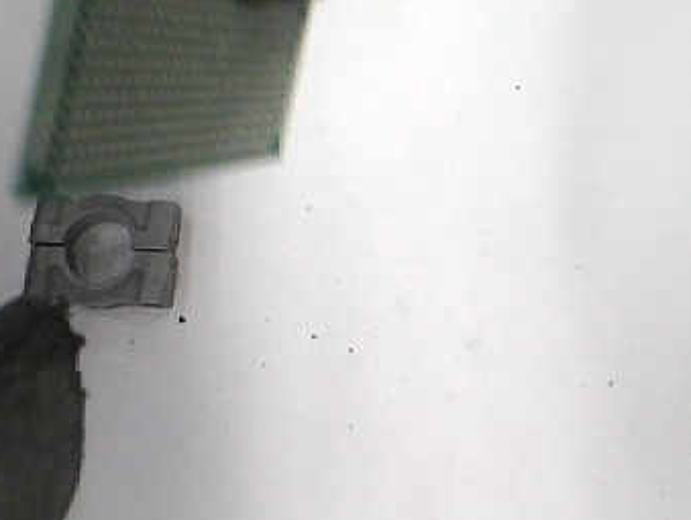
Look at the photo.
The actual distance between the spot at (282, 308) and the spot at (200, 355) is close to 33 millimetres.
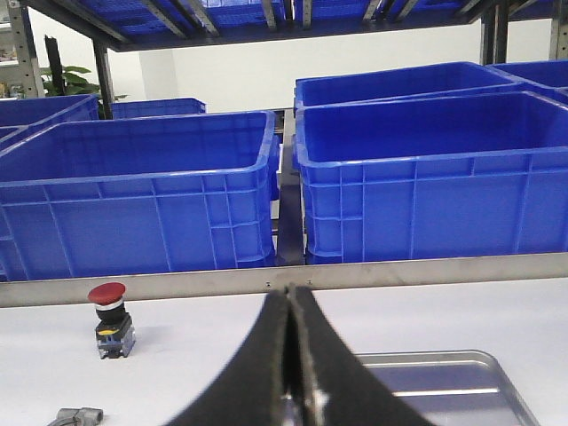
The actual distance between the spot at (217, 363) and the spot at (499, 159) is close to 399 millimetres.
